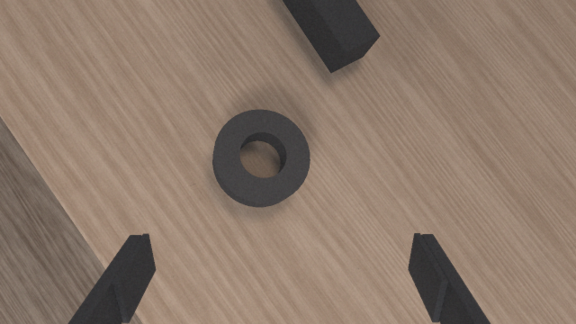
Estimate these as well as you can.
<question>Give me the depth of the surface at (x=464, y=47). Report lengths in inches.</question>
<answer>It's about 13 inches away.</answer>
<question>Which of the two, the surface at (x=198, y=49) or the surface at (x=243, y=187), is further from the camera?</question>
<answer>I'd go with the surface at (x=198, y=49).</answer>
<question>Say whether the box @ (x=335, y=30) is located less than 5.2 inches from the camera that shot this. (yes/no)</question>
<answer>no</answer>
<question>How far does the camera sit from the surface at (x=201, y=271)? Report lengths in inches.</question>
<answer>Close to 9 inches.</answer>
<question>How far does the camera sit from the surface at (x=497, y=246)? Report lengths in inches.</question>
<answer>Maybe 11 inches.</answer>
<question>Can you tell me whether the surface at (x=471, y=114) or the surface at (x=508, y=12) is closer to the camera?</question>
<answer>That would be the surface at (x=471, y=114).</answer>
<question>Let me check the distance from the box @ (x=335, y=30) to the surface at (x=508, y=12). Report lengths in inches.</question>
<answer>~9 inches</answer>
